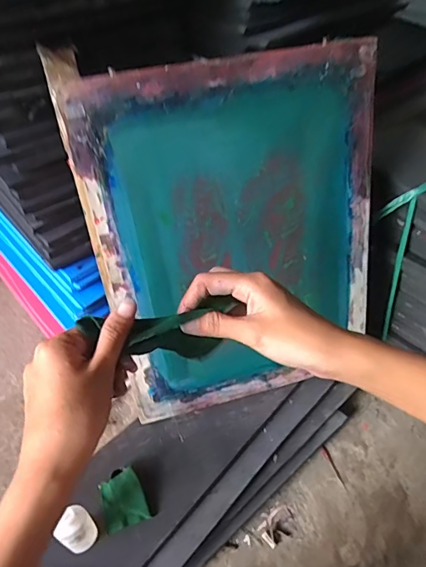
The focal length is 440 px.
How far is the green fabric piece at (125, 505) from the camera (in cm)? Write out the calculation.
Edges: (113, 472), (133, 525)
Real size ≈ 7.6 cm
Apparent size = √((133 − 113)² + (525 − 472)²) = 57 px
Distance from the camera = focal length × real size / apparent size = 440 × 7.6 / 57 = 58.7 cm
